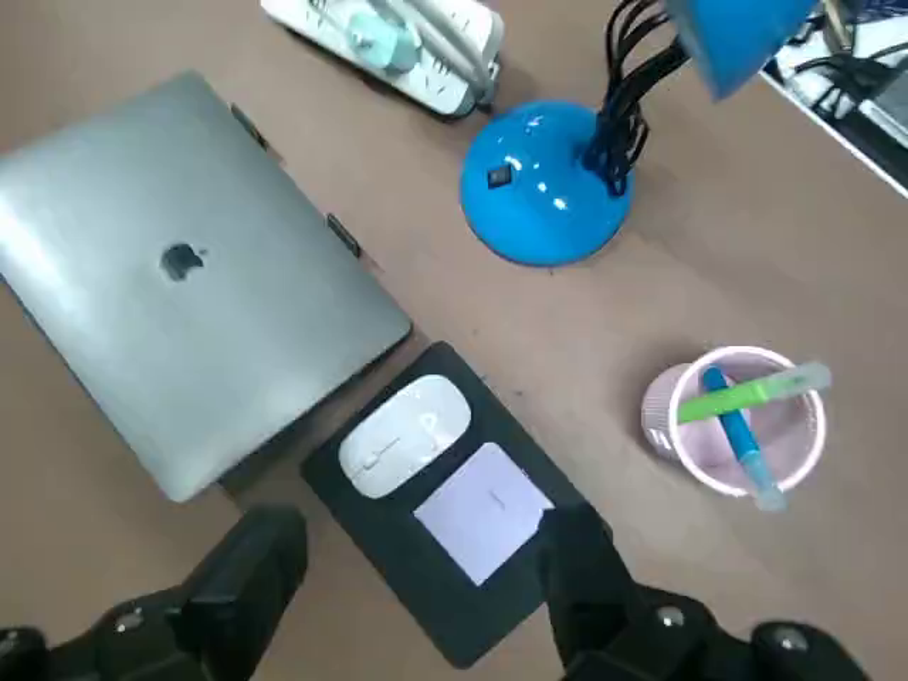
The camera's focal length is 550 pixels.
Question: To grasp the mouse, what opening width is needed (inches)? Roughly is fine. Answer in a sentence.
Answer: To grasp the mouse, the gripper must open about 2 inches.

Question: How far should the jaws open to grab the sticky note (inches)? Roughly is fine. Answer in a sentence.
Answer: The width across the sticky note works out to 3 inches.

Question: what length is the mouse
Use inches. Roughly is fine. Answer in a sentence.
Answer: Measured along its longest side, the mouse is about 4 inches.

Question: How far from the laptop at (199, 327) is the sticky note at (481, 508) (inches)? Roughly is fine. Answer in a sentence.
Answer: The 3D distance between the sticky note and the laptop comes to 10 inches.

